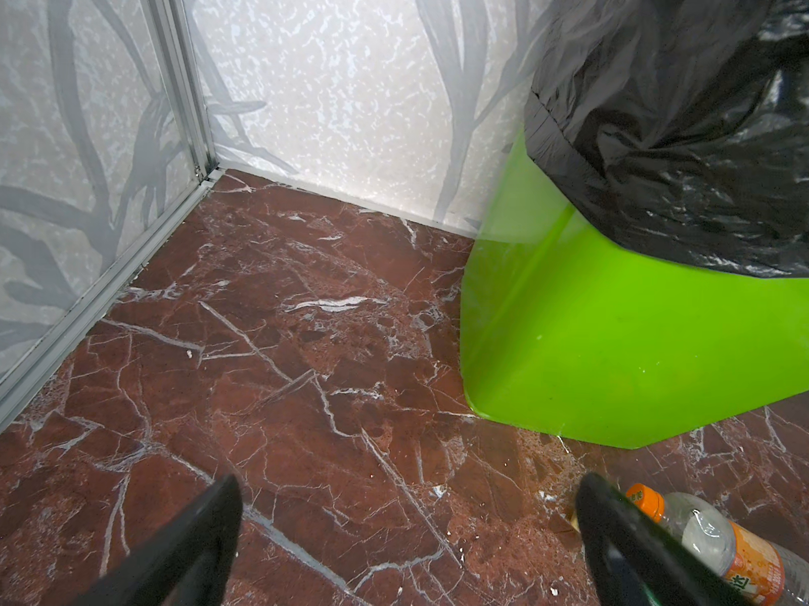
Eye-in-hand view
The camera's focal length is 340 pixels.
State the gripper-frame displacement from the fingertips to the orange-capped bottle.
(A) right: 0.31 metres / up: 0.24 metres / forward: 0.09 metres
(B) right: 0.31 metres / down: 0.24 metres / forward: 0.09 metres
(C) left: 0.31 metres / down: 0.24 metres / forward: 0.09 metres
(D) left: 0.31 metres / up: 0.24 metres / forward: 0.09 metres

B

